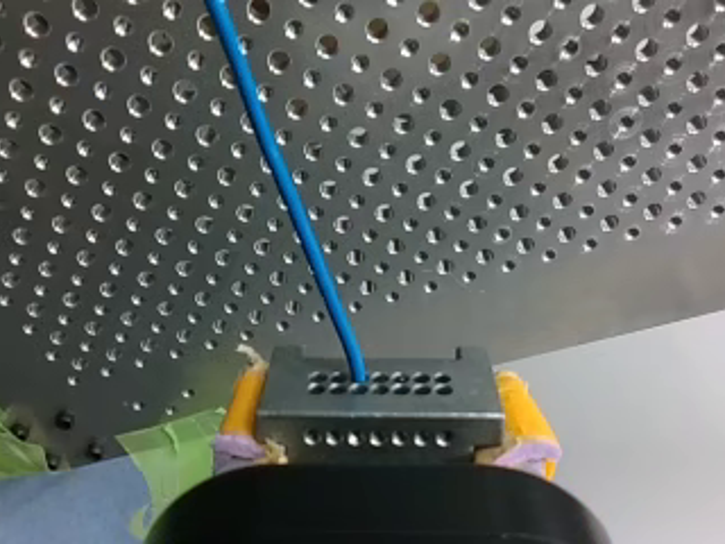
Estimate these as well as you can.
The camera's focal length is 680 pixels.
Query: Which one is more distant from the lens: the point at (x=649, y=232) or the point at (x=109, y=431)? Answer in a sentence.
Result: In this photo, of the point at (x=649, y=232) and the point at (x=109, y=431), the more distant one is the point at (x=109, y=431).
Query: What's the distance from my viewpoint to the worktop seen at (x=567, y=168) (cm)? Answer in a sentence.
Result: The photo places the worktop seen at (x=567, y=168) at a depth of 29.0 cm.
Query: Estimate how far from the lens the point at (x=490, y=175) is. (in cm) Answer in a sentence.
Result: Seen from the camera, the point at (x=490, y=175) lies at a depth of 29.3 cm.
Query: Find out if the point at (x=470, y=182) is farther than 10 cm from the camera
Result: Yes.
Query: From this vantage point, how far off is the point at (x=431, y=198) (cm)? Answer in a sentence.
Result: The point at (x=431, y=198) has a depth from the camera of 30.5 cm.
Query: Which is farther from the spot the photo was taken from, the point at (x=116, y=463) or the point at (x=100, y=323)? Answer in a sentence.
Result: Between the point at (x=116, y=463) and the point at (x=100, y=323), the more distant from the lens is the point at (x=116, y=463).
Query: need distance the point at (x=649, y=232) to the worktop seen at (x=567, y=168)
(in cm) Answer in a sentence.
Result: The straight-line distance between the point at (x=649, y=232) and the worktop seen at (x=567, y=168) is 5.6 cm.
